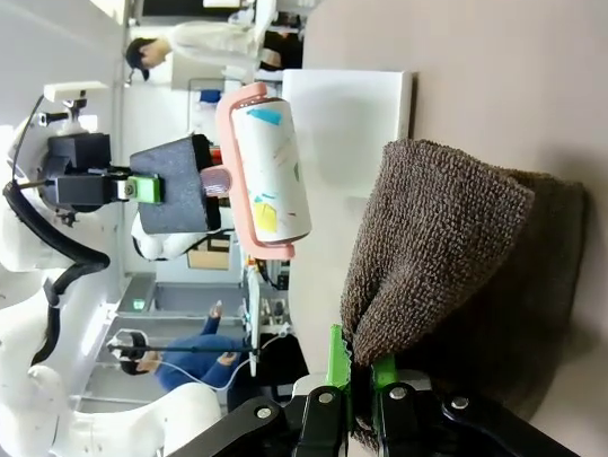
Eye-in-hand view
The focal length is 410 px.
Looking through the camera, the spot at x=16, y=149 is about 0.352 meters away.
The difference in camera distance, the spot at x=564, y=336 minus the cloth at x=455, y=240, is 0.037 meters.
The spot at x=355, y=319 lies at roughly 0.129 meters from the camera.
